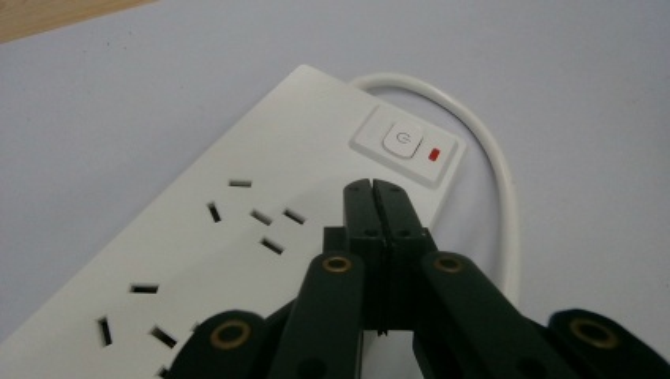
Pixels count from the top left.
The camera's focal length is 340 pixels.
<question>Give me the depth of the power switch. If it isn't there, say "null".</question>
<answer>136 mm.</answer>
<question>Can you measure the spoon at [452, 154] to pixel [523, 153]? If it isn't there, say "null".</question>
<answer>null</answer>
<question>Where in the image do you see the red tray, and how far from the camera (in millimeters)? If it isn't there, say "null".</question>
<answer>null</answer>
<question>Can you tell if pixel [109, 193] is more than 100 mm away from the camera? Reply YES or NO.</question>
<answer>YES.</answer>
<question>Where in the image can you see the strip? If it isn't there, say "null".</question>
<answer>[237, 237]</answer>
